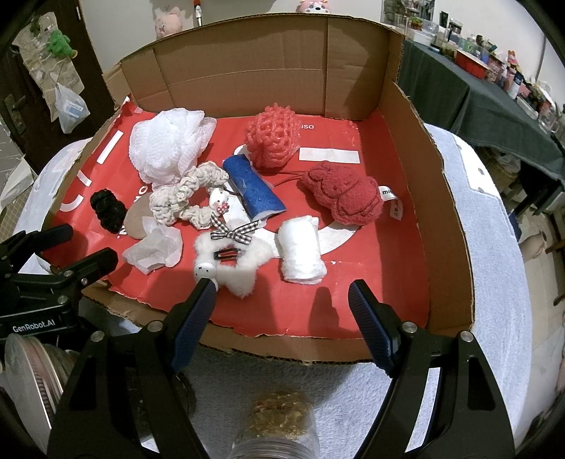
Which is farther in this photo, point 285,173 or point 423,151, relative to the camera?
point 285,173

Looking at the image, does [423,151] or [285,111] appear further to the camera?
[285,111]

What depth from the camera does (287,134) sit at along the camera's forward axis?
0.583 feet

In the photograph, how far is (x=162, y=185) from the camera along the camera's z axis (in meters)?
0.20

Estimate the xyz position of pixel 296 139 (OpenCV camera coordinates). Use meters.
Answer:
(0.015, -0.079, 0.192)

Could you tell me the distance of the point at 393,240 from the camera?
16.0 cm

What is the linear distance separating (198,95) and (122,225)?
19.2 cm

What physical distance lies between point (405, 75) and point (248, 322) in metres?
1.11

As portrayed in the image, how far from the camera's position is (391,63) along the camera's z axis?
0.16 meters

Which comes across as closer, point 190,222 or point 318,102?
point 190,222

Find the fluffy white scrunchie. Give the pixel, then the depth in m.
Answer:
[231,263], 0.156 m

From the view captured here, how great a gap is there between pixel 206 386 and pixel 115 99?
35.4 centimetres

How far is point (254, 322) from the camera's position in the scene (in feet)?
0.45

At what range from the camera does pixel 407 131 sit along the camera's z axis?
15.4cm

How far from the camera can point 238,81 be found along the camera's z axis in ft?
0.74

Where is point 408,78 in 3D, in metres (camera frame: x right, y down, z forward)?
(0.568, -0.655, 0.682)

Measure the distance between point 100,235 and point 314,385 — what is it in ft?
0.83

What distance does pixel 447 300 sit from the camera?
0.298 feet
